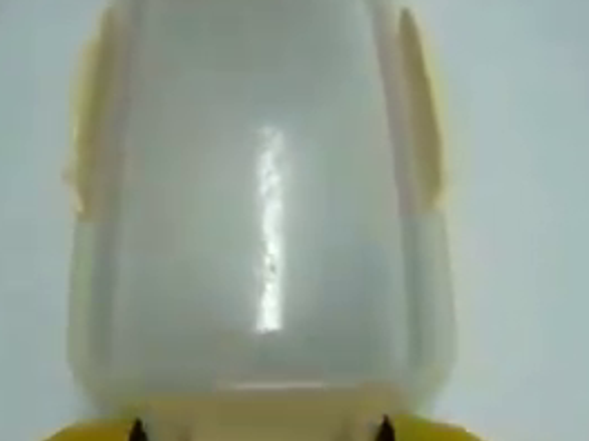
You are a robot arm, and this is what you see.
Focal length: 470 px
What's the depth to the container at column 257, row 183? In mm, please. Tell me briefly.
About 147 mm from the camera.

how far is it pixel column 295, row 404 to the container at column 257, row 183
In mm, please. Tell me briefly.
~68 mm

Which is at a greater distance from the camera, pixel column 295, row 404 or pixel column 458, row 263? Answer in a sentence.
It's pixel column 458, row 263.

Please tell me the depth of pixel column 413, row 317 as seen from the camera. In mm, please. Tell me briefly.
Roughly 137 mm from the viewpoint.

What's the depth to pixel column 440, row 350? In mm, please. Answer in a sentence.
The depth is 134 mm.

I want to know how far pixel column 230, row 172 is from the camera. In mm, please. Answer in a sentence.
The depth is 148 mm.

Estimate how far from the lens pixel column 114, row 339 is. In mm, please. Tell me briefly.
Somewhere near 129 mm.

